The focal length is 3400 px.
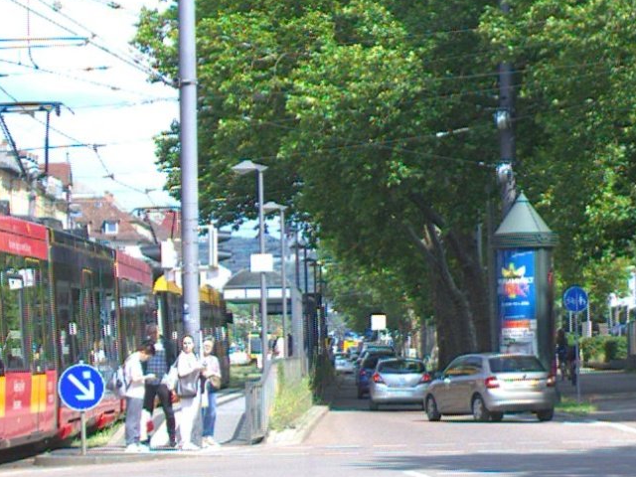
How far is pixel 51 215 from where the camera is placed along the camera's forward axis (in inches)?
2047

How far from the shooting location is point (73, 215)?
53.2m

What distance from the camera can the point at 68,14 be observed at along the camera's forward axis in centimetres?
5001

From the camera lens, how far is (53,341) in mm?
45519

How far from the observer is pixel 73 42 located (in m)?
49.9

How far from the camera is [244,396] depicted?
50.6 metres

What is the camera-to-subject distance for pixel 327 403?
2284 inches
